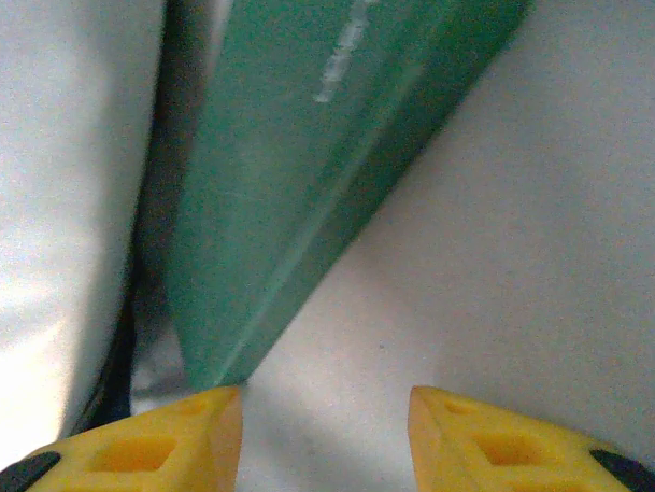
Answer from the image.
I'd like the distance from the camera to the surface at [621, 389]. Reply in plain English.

Seen from the camera, the surface at [621, 389] lies at a depth of 66 millimetres.

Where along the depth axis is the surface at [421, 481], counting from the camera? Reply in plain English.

The distance between the lens and the surface at [421, 481] is 85 millimetres.

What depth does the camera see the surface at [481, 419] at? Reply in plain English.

The surface at [481, 419] appears at a camera distance of 74 millimetres.

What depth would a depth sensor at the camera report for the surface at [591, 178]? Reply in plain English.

Seen from the camera, the surface at [591, 178] lies at a depth of 68 millimetres.

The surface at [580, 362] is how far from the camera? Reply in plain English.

From the viewpoint of this photo, the surface at [580, 362] is 71 millimetres away.

